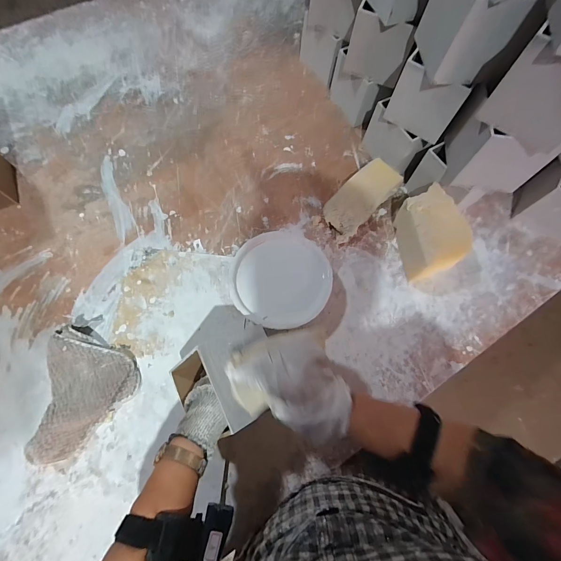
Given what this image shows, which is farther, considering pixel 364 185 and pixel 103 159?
pixel 103 159

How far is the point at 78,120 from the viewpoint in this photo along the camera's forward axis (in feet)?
2.19

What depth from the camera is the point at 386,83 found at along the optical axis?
0.60m

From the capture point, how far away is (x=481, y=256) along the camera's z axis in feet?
1.93

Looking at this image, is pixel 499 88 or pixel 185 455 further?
pixel 499 88

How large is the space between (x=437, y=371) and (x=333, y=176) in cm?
43.8

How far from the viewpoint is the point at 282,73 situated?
75.2 centimetres

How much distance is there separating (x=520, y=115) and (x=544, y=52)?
8.1cm

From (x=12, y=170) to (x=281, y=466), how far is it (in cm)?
77.7

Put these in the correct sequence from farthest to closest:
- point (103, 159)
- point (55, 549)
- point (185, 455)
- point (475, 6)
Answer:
point (103, 159), point (55, 549), point (475, 6), point (185, 455)

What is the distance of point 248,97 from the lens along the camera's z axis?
711 mm

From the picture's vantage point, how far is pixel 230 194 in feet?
2.03

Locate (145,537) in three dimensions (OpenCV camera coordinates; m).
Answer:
(-0.122, 0.233, 0.269)

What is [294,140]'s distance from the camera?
2.218ft

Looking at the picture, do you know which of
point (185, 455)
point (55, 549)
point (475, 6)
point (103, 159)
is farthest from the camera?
point (103, 159)

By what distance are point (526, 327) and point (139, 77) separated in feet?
3.81

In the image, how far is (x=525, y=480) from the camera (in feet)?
0.84

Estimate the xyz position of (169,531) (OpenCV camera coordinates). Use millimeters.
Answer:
(-103, 234, 276)

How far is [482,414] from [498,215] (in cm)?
50.7

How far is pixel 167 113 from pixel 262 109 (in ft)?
0.71

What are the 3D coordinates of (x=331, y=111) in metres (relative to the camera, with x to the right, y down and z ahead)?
(0.123, -0.405, 0.709)

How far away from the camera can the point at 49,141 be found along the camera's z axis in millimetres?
644
